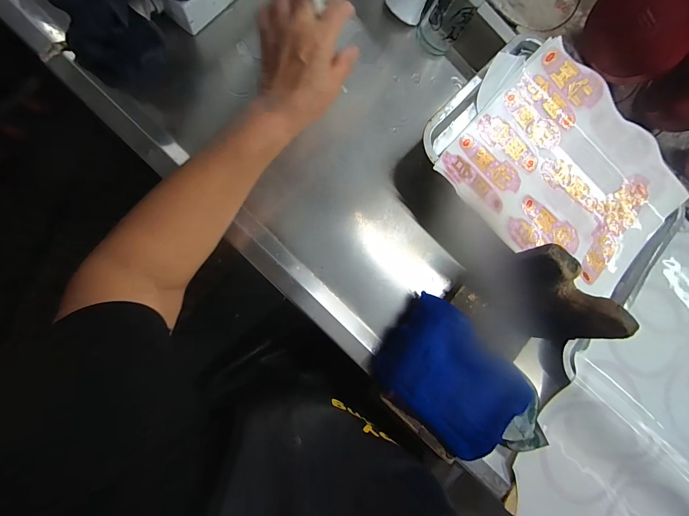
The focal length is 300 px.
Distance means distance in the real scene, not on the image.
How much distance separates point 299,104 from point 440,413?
36.6cm

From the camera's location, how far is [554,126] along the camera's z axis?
406 millimetres

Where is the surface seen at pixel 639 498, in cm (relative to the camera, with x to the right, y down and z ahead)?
(41.5, 33.8, 42.3)

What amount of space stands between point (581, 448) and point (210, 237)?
56.1 cm

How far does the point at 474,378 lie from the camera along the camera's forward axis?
0.361m

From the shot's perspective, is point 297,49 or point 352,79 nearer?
point 297,49

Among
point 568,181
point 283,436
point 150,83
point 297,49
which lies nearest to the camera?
point 283,436

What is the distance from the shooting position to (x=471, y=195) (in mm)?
355

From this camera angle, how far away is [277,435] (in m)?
0.232

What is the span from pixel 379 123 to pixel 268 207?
0.201 m

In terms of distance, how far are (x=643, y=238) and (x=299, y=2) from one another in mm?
521

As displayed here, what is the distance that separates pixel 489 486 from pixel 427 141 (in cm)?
45.1

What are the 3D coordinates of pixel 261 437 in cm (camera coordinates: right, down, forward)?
(-6.1, 13.3, 22.2)

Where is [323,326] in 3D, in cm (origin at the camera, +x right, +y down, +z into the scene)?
(-2.6, 8.7, 38.3)

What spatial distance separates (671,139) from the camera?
490mm

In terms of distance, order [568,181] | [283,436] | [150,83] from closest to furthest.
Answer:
[283,436]
[150,83]
[568,181]

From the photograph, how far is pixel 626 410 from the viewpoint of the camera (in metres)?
0.419

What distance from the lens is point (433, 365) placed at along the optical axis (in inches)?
13.80

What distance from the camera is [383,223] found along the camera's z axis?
416 mm

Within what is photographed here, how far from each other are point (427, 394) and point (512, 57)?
0.444m

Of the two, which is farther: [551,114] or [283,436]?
[551,114]

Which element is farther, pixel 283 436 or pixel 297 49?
pixel 297 49

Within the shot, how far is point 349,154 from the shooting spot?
0.417 metres
